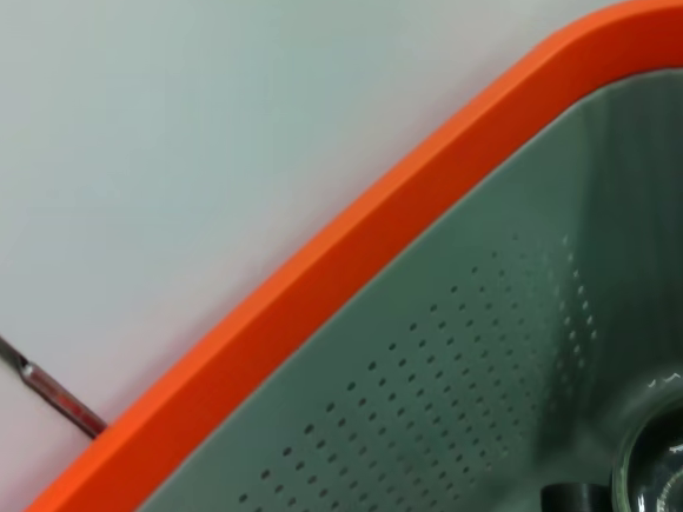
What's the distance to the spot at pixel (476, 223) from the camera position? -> 24.6 centimetres
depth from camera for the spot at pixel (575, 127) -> 25.0 centimetres
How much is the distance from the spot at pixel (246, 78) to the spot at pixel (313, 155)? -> 3.4 centimetres
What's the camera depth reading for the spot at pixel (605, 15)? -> 23.4 centimetres
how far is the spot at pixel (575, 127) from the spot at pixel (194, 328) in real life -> 14.5 centimetres
